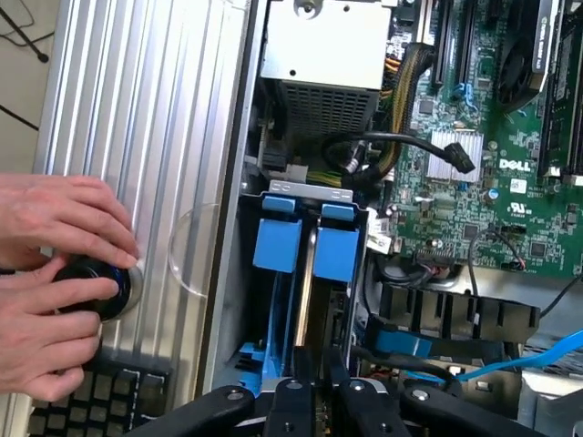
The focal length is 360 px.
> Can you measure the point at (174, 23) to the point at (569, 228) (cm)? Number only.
43.4
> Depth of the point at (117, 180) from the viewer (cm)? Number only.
37.2
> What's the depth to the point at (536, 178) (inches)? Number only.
12.5
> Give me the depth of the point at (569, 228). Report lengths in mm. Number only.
314
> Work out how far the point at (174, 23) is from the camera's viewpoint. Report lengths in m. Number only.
0.376
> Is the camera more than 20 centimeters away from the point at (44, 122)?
yes
